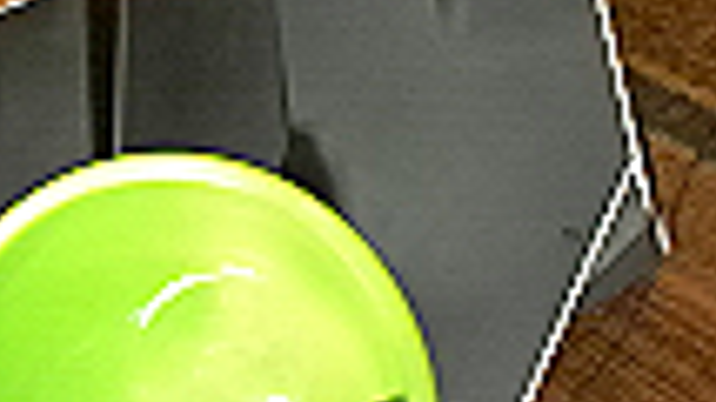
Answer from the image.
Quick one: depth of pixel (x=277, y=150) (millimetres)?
roughly 470 millimetres

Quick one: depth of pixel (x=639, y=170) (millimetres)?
roughly 368 millimetres

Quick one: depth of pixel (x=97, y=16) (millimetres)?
roughly 555 millimetres

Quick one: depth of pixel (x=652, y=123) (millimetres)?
roughly 640 millimetres

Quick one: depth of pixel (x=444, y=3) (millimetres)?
roughly 411 millimetres

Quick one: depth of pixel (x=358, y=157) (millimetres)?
roughly 429 millimetres

